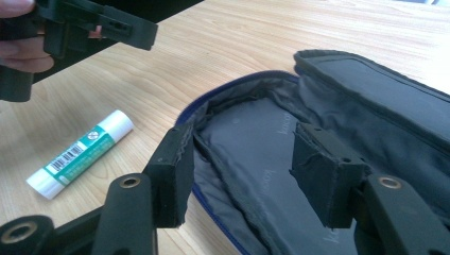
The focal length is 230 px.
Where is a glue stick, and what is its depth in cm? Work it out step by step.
Pixel: (49, 181)
Edge pixels: (73, 144), (89, 164)
Apparent size = sqrt((89 - 73)**2 + (164 - 144)**2) = 26 px
True size ~ 2.3 cm
Distance from the camera = focal length * true size / apparent size = 230 * 2.3 / 26 = 20.3 cm
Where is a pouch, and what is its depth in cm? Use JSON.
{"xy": [346, 96], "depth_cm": 19.2}
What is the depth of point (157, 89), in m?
0.296
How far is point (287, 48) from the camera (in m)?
0.325
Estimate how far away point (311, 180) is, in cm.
8.5
